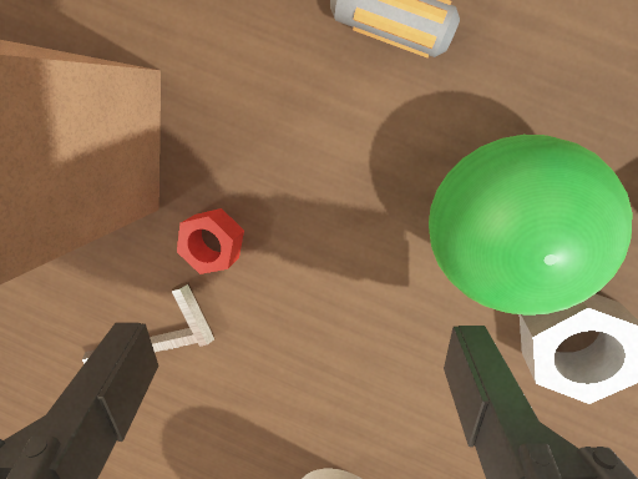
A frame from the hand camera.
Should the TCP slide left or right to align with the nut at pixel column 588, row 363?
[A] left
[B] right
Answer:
[B]
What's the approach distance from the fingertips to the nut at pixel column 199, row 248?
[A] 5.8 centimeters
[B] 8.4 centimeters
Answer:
[A]
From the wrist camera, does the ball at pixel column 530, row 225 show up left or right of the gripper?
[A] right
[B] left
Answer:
[A]
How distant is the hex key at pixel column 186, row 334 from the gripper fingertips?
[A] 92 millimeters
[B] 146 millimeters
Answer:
[A]
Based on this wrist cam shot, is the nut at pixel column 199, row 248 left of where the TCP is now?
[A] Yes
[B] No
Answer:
[A]
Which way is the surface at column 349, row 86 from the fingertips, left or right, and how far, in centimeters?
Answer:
1.8 centimeters to the right.
